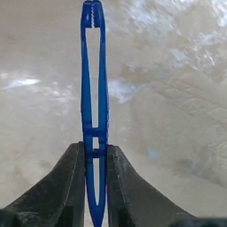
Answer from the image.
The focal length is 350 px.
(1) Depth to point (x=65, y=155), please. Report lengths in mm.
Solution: 128mm
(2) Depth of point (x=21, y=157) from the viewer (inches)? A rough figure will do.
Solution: 10in
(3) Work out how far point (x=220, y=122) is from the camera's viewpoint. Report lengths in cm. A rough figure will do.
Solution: 23cm
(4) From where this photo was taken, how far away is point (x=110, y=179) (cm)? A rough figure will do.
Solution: 10cm
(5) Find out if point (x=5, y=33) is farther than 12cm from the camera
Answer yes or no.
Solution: yes
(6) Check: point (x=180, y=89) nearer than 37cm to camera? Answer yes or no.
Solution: yes
